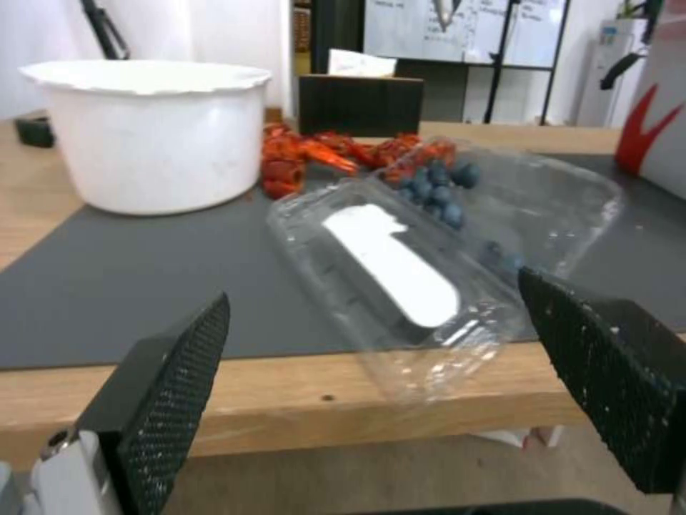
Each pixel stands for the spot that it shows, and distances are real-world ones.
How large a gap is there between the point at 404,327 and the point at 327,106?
0.469m

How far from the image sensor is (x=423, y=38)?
232.0cm

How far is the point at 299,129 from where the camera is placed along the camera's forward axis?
62.7cm

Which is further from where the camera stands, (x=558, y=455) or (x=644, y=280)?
(x=558, y=455)

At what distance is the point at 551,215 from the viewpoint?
0.282 meters

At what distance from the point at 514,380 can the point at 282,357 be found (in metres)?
0.131

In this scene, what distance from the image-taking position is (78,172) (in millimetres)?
316

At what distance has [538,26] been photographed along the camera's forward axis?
8.040 feet

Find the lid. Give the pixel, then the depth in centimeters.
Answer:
[389,267], 23.3 centimeters

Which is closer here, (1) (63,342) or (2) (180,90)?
(1) (63,342)

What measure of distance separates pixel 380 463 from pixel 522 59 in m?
2.461

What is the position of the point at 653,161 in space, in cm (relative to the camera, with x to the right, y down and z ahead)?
(43.6, -10.4, 48.2)

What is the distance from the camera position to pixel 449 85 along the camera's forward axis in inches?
104.76

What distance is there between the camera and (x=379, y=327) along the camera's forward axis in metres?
0.213

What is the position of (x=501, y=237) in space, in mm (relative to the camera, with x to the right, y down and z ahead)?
(138, -15, 300)

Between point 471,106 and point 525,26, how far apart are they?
0.523 meters

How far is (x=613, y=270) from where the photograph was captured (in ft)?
0.965
